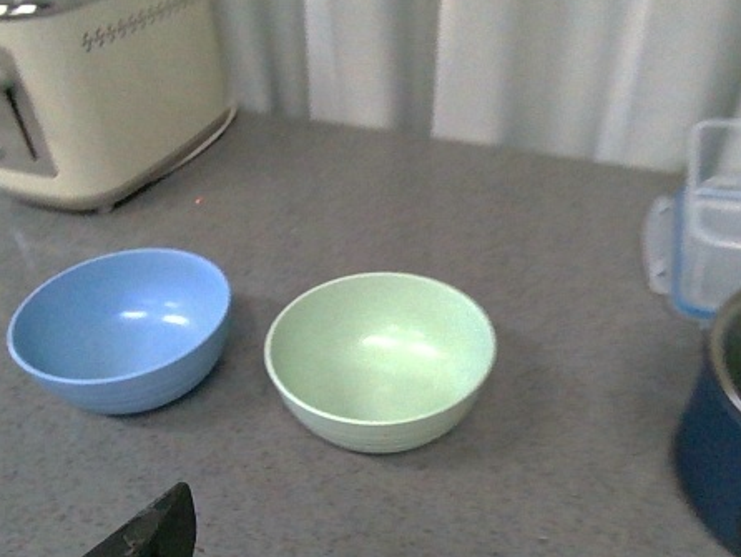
**Question:** The blue bowl seen at <122, 333>: how wide?
**Answer:** 13.2 cm

